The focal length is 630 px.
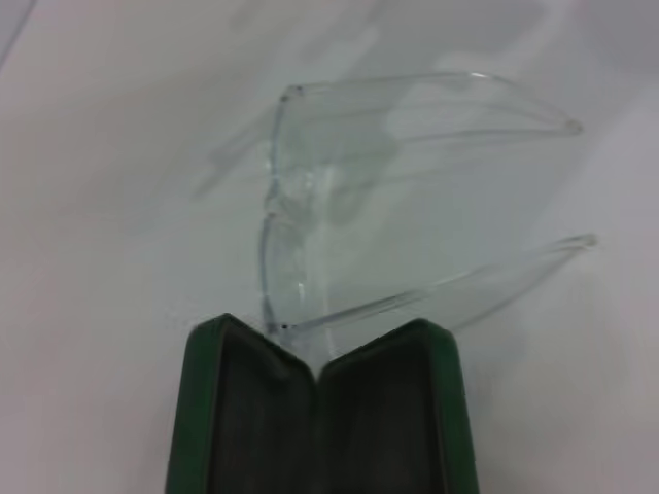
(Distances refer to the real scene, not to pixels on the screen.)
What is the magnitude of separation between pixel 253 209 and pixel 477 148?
12.7cm

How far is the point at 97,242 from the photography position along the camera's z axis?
0.378 metres

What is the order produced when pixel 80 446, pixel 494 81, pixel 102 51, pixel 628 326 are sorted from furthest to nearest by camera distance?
1. pixel 102 51
2. pixel 494 81
3. pixel 80 446
4. pixel 628 326

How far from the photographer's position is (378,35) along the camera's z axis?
1.342ft

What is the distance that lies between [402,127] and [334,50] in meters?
0.091

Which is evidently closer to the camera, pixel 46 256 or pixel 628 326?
pixel 628 326

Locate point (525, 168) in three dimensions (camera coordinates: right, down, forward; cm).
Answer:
(10.2, -4.1, 31.8)

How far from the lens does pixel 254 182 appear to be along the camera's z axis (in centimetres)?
36.8

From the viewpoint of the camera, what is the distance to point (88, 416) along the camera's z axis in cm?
31.1

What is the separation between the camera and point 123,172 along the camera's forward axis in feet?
1.336

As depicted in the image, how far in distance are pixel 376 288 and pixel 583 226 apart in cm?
9.9

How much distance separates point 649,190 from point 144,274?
0.855ft

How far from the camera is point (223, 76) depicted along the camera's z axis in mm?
433

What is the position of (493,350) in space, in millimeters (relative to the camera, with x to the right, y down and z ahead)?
(73, 43, 270)

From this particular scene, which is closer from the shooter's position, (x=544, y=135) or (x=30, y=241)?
(x=544, y=135)

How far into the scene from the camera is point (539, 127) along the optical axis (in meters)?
0.329

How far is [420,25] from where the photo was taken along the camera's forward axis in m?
0.402

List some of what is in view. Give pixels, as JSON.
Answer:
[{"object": "clear glasses", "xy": [300, 207]}]
